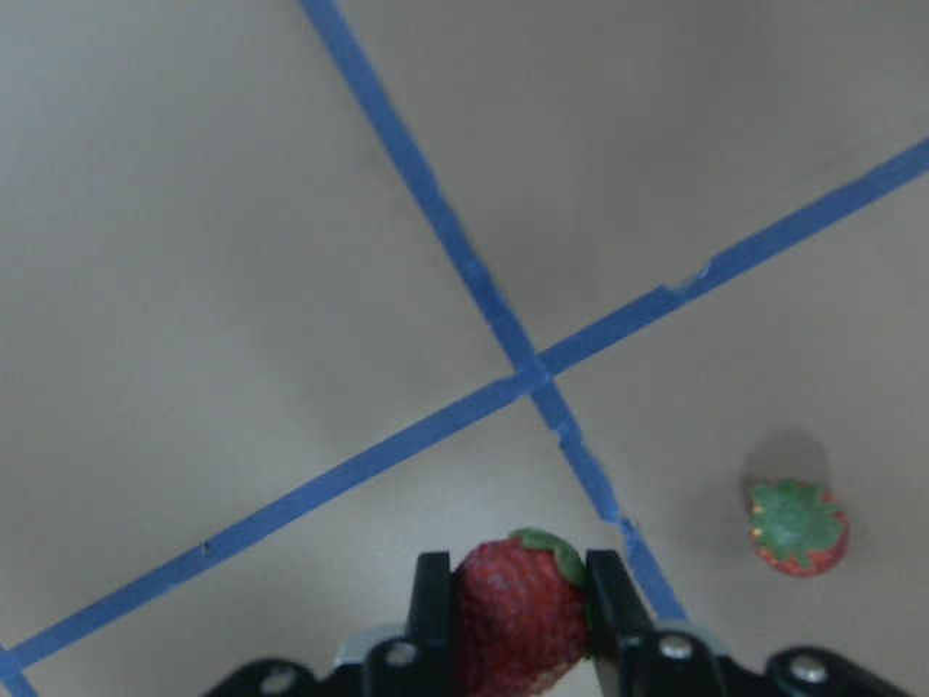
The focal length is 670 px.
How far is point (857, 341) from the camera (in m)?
0.228
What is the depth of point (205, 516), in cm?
24.6
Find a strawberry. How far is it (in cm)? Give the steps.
Pixel: (517, 587)
Edge pixels: (454, 614), (585, 611)
Apparent span = √((585 − 454)² + (614 − 611)²) = 131 px
Real span ≈ 2.7 cm
Distance = focal length × real span / apparent span = 670 × 2.7 / 131 = 13.8 cm
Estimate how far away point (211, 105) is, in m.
0.221
